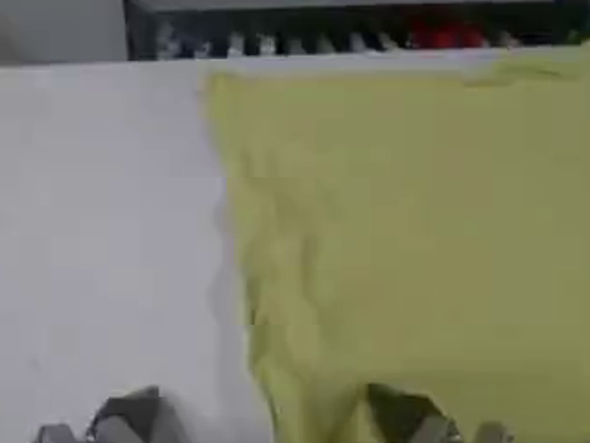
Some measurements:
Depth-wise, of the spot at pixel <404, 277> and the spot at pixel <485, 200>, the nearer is the spot at pixel <404, 277>.
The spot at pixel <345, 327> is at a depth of 0.265 m.
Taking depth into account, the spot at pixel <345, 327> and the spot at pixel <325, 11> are 1.396 m apart.
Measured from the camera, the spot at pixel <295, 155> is 0.413 m away.
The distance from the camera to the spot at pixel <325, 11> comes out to 1.544 m.
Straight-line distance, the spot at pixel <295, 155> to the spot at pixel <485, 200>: 0.123 m.
